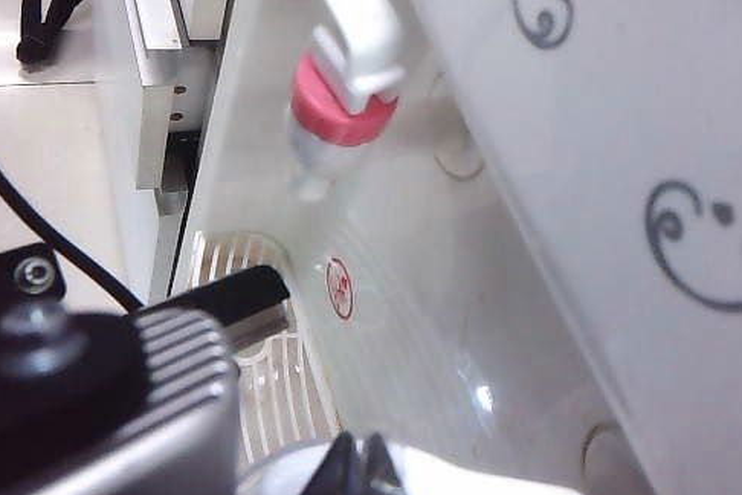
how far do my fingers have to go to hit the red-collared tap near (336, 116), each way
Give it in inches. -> 0.3 inches to the left, 0.7 inches up and 2.3 inches forward, gripper frame.
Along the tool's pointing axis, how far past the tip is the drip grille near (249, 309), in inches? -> 1.8 inches ahead.
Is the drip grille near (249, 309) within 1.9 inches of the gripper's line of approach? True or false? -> true
